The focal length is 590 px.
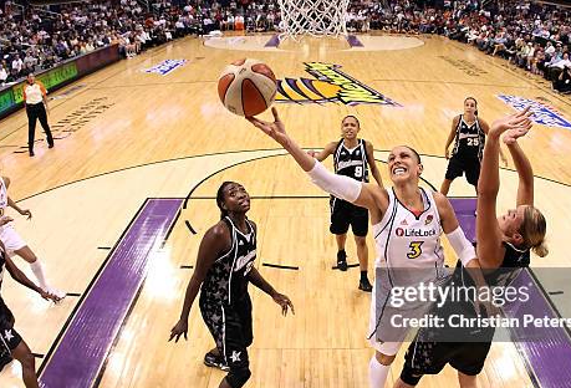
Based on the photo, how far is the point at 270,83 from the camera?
380 centimetres

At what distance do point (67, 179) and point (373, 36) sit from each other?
20043 millimetres

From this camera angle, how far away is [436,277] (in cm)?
373

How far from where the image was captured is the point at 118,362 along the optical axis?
508cm

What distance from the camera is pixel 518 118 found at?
2.98 m

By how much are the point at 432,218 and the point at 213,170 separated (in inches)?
250

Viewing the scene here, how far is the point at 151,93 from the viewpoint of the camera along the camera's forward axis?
15.8 m

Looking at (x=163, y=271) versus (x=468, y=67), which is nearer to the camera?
(x=163, y=271)

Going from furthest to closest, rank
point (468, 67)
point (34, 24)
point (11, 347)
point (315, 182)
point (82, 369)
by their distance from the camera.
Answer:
point (34, 24)
point (468, 67)
point (82, 369)
point (11, 347)
point (315, 182)

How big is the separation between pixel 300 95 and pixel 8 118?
6777 millimetres

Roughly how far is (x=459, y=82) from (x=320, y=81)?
407 centimetres

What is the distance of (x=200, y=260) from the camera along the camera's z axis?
3728 mm

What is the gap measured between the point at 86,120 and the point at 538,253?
1164 cm

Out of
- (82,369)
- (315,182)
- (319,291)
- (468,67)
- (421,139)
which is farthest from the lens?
(468,67)

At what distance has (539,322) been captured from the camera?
553 cm

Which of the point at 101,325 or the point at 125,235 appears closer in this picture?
the point at 101,325

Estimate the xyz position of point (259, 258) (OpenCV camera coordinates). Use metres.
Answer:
(-0.30, 0.73, 6.77)

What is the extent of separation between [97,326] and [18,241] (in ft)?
3.91

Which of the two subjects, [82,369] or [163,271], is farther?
[163,271]

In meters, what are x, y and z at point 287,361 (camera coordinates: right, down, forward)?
(0.02, 1.43, 5.03)

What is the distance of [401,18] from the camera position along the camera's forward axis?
29.4 metres

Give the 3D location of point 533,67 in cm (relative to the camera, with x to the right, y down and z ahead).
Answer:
(795, -405, 1897)

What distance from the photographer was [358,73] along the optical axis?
57.8 feet
